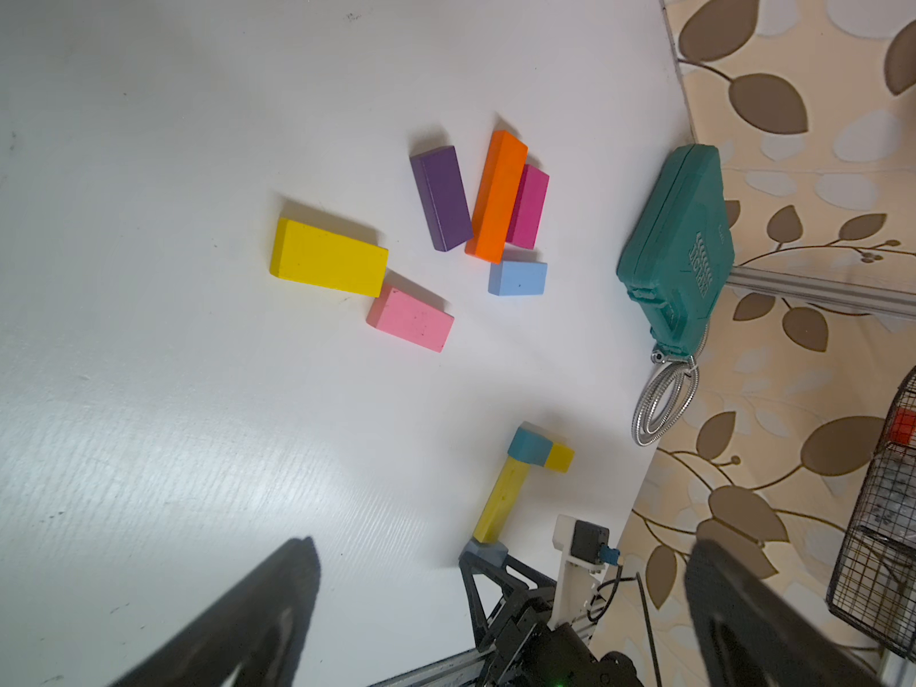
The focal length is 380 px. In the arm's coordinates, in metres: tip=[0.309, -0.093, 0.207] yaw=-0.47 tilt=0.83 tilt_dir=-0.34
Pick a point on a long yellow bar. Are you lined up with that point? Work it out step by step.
Long yellow bar: at (500, 500)
Where the gripper would land if lowered vertically: (255, 350)
Offset right in the image ≈ 0.182 m
Offset up in the image ≈ -0.213 m
Image right, in the arm's axes = (cos(yaw), sin(yaw)) = (cos(-0.47), sin(-0.47)) = (0.892, -0.453)
Image up, in the arm's axes = (-sin(yaw), cos(yaw)) = (0.453, 0.892)
Move = offset right * image right + offset up * image up = 0.182 * (0.892, -0.453) + (-0.213) * (0.453, 0.892) = (0.066, -0.272) m
Goal = tip + move = (0.309, -0.093) + (0.066, -0.272) = (0.375, -0.365) m
Distance to move = sqrt(0.066^2 + (-0.272)^2) = 0.280 m
Lined up (within 0.02 m)? 0.280 >= 0.02, so no
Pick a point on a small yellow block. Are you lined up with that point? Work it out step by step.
Small yellow block: at (561, 458)
Where the gripper would land if lowered vertically: (255, 350)
Offset right in the image ≈ 0.282 m
Offset up in the image ≈ -0.216 m
Image right, in the arm's axes = (cos(yaw), sin(yaw)) = (cos(-0.47), sin(-0.47)) = (0.892, -0.453)
Image up, in the arm's axes = (-sin(yaw), cos(yaw)) = (0.453, 0.892)
Move = offset right * image right + offset up * image up = 0.282 * (0.892, -0.453) + (-0.216) * (0.453, 0.892) = (0.154, -0.320) m
Goal = tip + move = (0.309, -0.093) + (0.154, -0.320) = (0.463, -0.413) m
Distance to move = sqrt(0.154^2 + (-0.320)^2) = 0.355 m
Lined up (within 0.02 m)? 0.355 >= 0.02, so no
